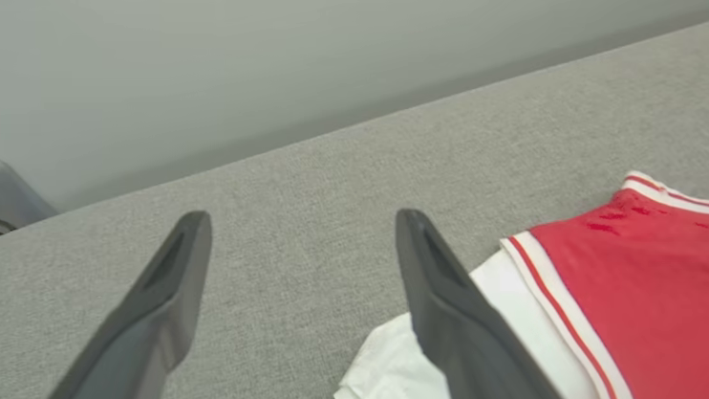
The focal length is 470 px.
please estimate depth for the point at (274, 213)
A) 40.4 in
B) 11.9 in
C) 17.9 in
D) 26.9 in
B

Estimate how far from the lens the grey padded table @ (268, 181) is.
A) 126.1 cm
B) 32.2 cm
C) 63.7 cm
B

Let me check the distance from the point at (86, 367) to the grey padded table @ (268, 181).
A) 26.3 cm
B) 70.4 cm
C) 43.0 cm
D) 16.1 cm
A

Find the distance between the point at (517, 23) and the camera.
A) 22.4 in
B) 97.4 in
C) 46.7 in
A

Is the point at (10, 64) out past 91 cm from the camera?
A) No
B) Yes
A

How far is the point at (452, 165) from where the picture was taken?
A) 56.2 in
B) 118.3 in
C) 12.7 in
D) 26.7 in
C

